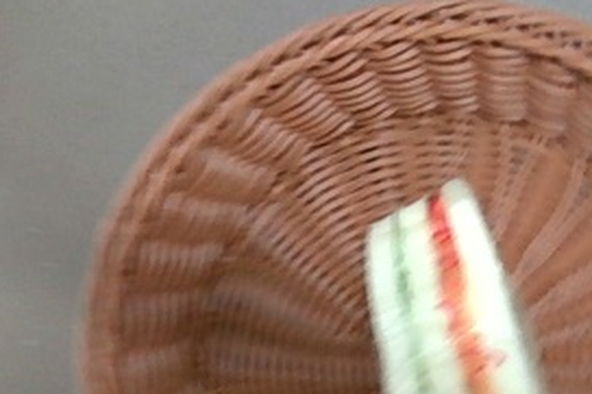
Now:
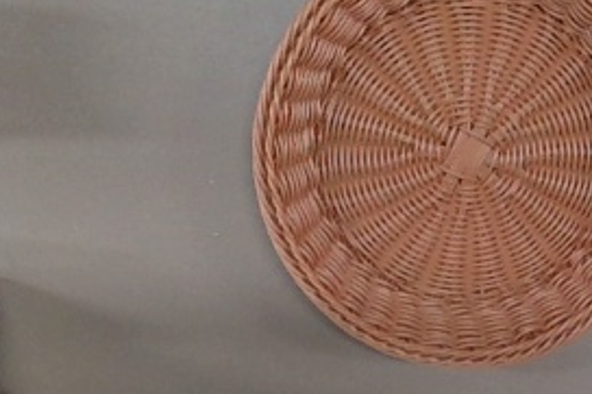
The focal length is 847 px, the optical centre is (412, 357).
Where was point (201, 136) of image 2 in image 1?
[57, 192]
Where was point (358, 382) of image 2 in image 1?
out of view
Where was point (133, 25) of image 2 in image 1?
out of view
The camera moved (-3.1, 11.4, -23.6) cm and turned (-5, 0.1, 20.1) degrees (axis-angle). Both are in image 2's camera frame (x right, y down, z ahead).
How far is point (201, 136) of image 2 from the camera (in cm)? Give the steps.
In image 1: (57, 192)
Lens distortion: small
Corrected for the turn = (57, 192) rotated by (5, -0.1, -20.1) degrees = (2, 251)
Disparity in x = 2 - 201 = -199 px
Pixels from centre = 2 - 412 = -410 px
Depth = (focal length * move right - pixels from centre * move ahead) / disparity = (847 * (-3.1) - (-410) * (-23.6)) / (-199) = (-2625.7 - 9676) / (-199) = -12301.7 / (-199) = 61.8 cm
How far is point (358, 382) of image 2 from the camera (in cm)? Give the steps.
In image 1: out of view, so can't triangulate
Depth by eye ≈ 67.2 cm
